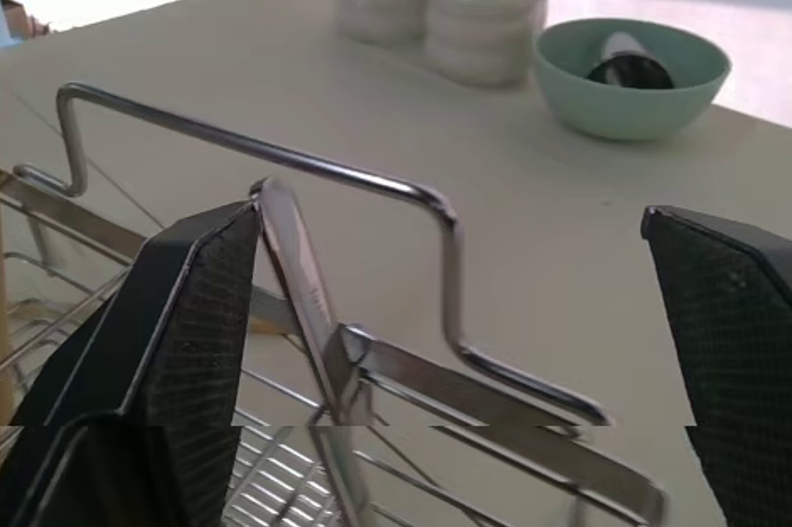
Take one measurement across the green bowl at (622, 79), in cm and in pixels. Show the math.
Actual size ≈ 11.7 cm
Edges: (536, 73), (719, 86)
Size in the image = √((719 - 536)² + (86 - 73)²) = 183 px
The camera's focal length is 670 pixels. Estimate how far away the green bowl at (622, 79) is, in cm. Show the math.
Distance = focal length · actual size / size in the image = 670 · 11.7 / 183 = 42.8 cm
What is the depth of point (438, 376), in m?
0.14
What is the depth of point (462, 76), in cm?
55.2
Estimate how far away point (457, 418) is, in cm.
14.9
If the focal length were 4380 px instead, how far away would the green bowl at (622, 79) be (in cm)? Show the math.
Distance = focal length · actual size / size in the image = 4380 · 11.7 / 183 = 280.0 cm
